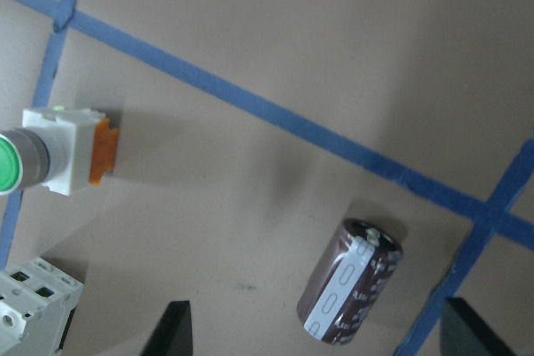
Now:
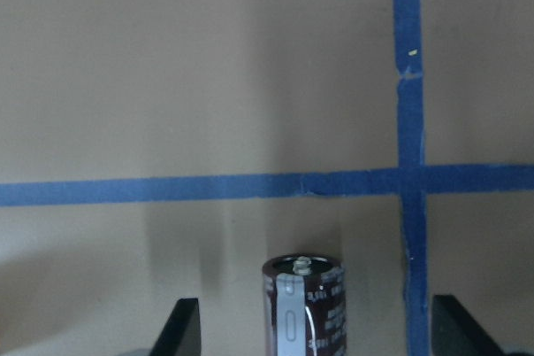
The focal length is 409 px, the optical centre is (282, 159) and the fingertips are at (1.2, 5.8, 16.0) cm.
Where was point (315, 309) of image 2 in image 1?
[371, 273]
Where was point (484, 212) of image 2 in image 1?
[530, 269]
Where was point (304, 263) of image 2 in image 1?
[374, 235]
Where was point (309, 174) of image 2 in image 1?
[412, 171]
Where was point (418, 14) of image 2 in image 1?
out of view
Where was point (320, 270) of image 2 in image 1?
[387, 248]
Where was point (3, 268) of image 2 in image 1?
[142, 116]
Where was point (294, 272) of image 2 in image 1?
[368, 239]
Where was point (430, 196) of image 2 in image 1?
[497, 235]
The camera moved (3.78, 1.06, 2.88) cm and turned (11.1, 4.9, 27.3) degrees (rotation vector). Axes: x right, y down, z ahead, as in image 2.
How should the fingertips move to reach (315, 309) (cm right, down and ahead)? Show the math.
Same point in image 1: (371, 273)
Lens distortion: small
With the camera's turn undone = (371, 273) rotated by (-11.1, -4.9, -27.3) degrees = (404, 308)
Disparity in x = 404 - 315 = 89 px
Pixels from centre = 404 - 282 = 122 px
Depth = (focal length * move right - pixels from centre * move ahead) / disparity = (409 * 3.78 - 122 * 2.88) / 89 = (1546.02 - 351.36) / 89 = 1194.66 / 89 = 13.4 cm
Right of the camera = (x - centre x) * depth / focal length = (315 - 282) * 13.4 / 409 = 1.1 cm
Down from the camera = (y - centre y) * depth / focal length = (309 - 159) * 13.4 / 409 = 4.9 cm
From the fingertips = (right, down, depth) - fingertips = (1.1, 4.9, 13.4) - (1.2, 5.8, 16.0) = (-0.1, -0.9, -2.6) cm
Between the fingers? maybe
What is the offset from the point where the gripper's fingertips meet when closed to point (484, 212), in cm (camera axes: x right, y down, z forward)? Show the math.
Same point in image 1: (530, 269)
Lens distortion: small
With the camera's turn undone = (530, 269) rotated by (-11.1, -4.9, -27.3) degrees = (535, 227)
Disparity in x = 535 - 484 = 51 px
Pixels from centre = 535 - 282 = 253 px
Depth = (focal length * move right - pixels from centre * move ahead) / disparity = (409 * 3.78 - 253 * 2.88) / 51 = (1546.02 - 728.64) / 51 = 817.38 / 51 = 16.0 cm
Right of the camera = (x - centre x) * depth / focal length = (484 - 282) * 16.0 / 409 = 7.9 cm
Down from the camera = (y - centre y) * depth / focal length = (212 - 159) * 16.0 / 409 = 2.1 cm
From the fingertips = (right, down, depth) - fingertips = (7.9, 2.1, 16.0) - (1.2, 5.8, 16.0) = (6.7, -3.7, 0.0) cm
Between the fingers? no
